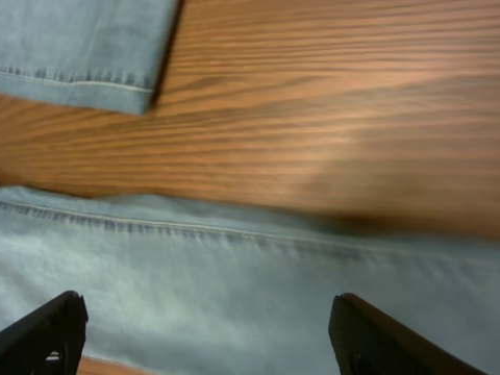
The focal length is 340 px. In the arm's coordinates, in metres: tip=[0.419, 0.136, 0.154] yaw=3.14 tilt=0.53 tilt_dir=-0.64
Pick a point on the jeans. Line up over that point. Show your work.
Jeans: pixel (208, 280)
Going straight down, the gripper lands at: (305, 211)
Error right in the image: about -0.076 m
Error up in the image: about -0.065 m
Image right, in the arm's axes = (cos(yaw), sin(yaw)) = (cos(3.14), sin(3.14)) = (-1.000, 0.002)
Image up, in the arm's axes = (-sin(yaw), cos(yaw)) = (-0.002, -1.000)
Move = error right * image right + error up * image up = -0.076 * (-1.000, 0.002) + (-0.065) * (-0.002, -1.000) = (0.076, 0.065) m
New position = tip + move = (0.419, 0.136) + (0.076, 0.065) = (0.495, 0.201) m
Distance to move = sqrt(0.076^2 + 0.065^2) = 0.100 m
Lined up before moving (within 0.02 m)? 0.100 >= 0.02, so no
